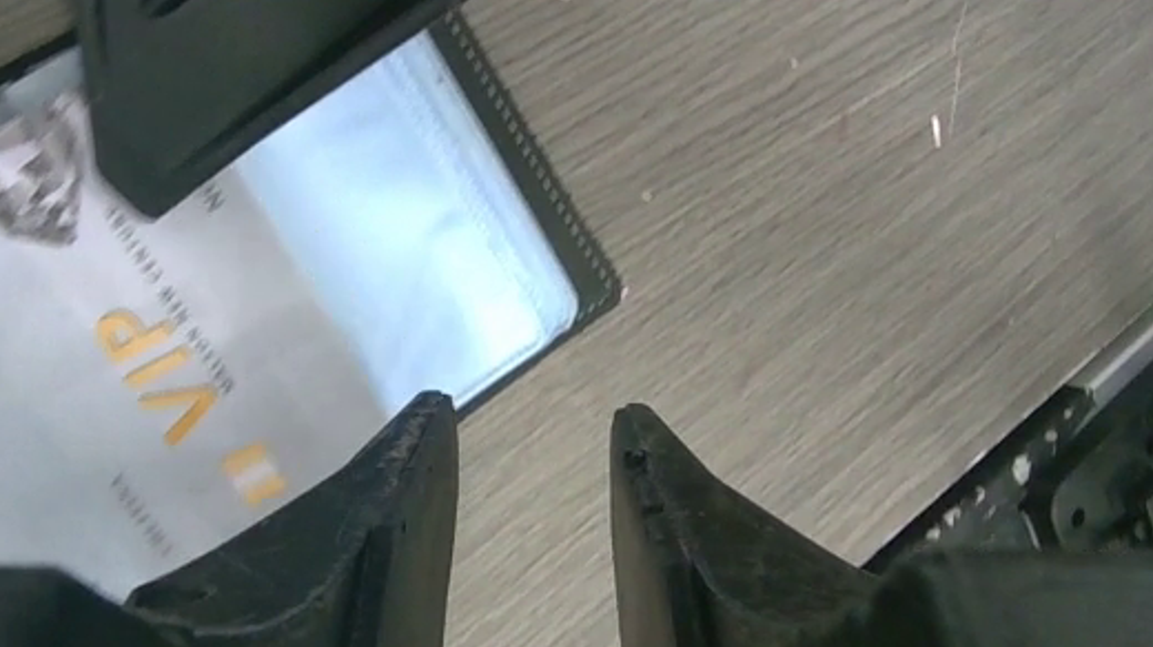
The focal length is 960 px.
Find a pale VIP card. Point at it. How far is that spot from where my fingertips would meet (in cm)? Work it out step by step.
Where the fingertips would meet: pixel (529, 424), depth ≈ 14.9 cm
Pale VIP card: pixel (169, 353), depth ≈ 17.6 cm
Forward = object depth - fingertip depth = 17.6 - 14.9 = 2.7 cm
Right of the fingertips ≈ -6.6 cm
Down from the fingertips ≈ -1.0 cm
Distance = √(forward² + right² + down²) = √(2.7² + (-6.6)² + (-1.0)²) = 7.2 cm
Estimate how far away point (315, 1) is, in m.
0.133
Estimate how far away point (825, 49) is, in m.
0.251
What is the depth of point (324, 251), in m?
0.187
